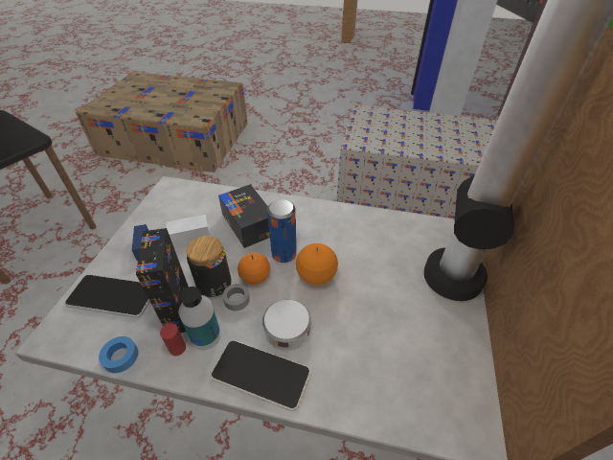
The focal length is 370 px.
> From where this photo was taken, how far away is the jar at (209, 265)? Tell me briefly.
64.4 centimeters, roughly.
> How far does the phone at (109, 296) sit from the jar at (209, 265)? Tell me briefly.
roughly 21.9 centimeters
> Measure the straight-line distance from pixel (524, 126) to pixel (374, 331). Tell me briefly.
roughly 39.7 centimeters
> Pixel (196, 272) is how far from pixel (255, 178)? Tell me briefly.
Around 136.1 centimeters, point to point.
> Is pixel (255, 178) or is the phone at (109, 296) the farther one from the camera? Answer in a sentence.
The farther one is pixel (255, 178).
